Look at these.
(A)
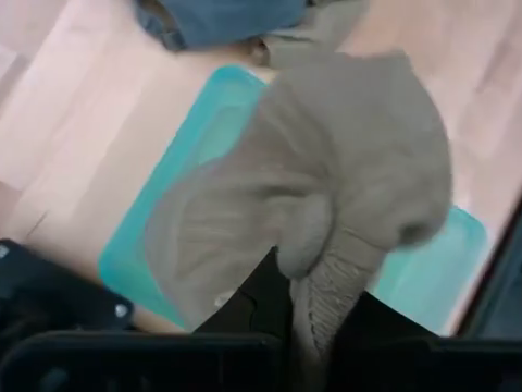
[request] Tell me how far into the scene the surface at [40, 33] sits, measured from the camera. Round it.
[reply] About 29 cm.
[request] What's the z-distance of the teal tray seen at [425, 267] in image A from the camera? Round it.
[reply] Around 36 cm.
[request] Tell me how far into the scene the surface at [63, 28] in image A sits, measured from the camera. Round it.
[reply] 30 cm from the camera.
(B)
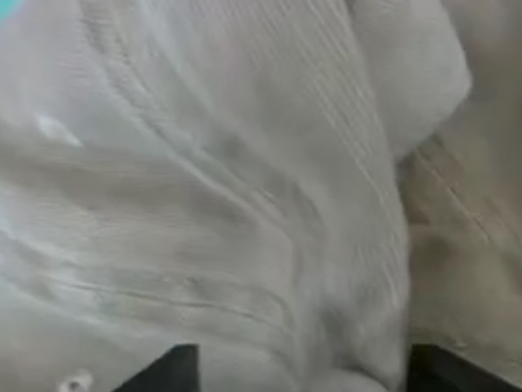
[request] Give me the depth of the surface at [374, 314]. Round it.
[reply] The depth is 10 cm.
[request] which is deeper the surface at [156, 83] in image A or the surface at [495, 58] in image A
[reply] That's the surface at [495, 58] in image A.
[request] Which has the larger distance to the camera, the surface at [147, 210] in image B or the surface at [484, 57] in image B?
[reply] The surface at [484, 57] in image B sits farther back.
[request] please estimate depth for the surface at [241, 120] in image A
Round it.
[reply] Roughly 32 cm from the viewpoint.
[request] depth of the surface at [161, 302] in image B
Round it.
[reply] About 11 cm from the camera.
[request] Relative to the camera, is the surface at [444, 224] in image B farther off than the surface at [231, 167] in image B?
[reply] Yes
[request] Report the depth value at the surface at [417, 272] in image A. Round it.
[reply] The camera is 35 cm from the surface at [417, 272] in image A.
